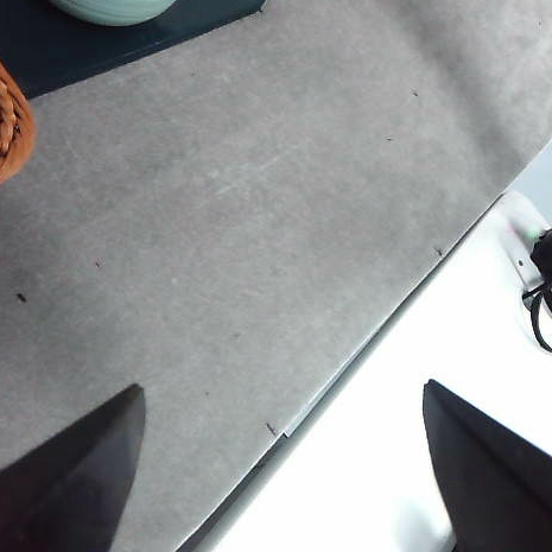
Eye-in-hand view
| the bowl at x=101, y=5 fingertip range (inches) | 11.1 |
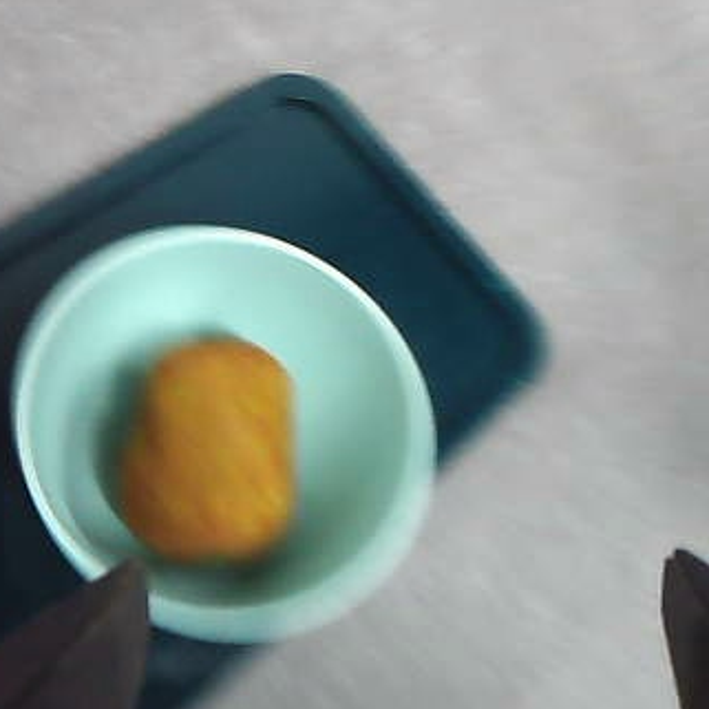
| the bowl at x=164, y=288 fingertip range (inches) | 9.0 |
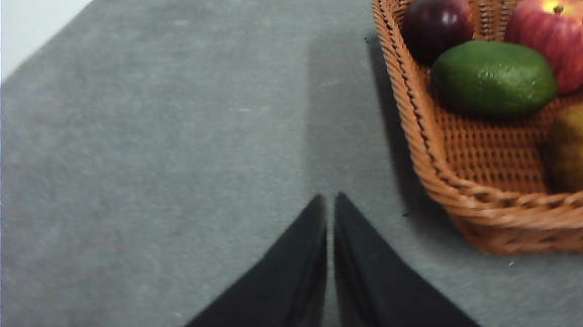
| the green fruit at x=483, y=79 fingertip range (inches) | 8.7 |
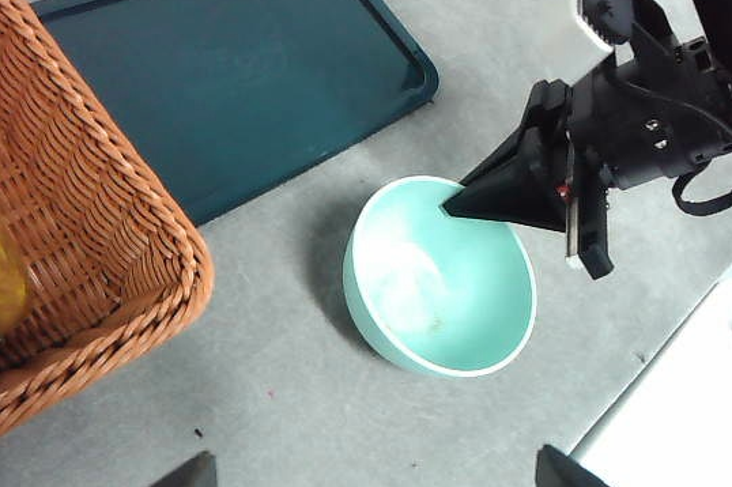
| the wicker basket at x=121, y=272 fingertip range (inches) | 9.3 |
